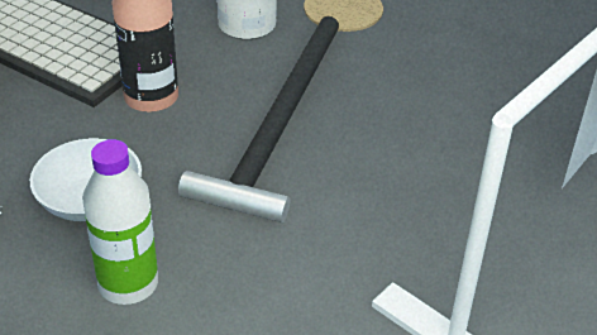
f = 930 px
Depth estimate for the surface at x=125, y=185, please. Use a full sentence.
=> From the lens, the surface at x=125, y=185 is about 767 millimeters away.
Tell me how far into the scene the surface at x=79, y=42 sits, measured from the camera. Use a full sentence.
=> The surface at x=79, y=42 lies at roughly 1115 millimeters from the camera.
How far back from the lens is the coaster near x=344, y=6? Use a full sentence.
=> The distance between the camera and the coaster near x=344, y=6 comes out to 1210 millimeters.
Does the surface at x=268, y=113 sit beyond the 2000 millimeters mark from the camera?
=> no
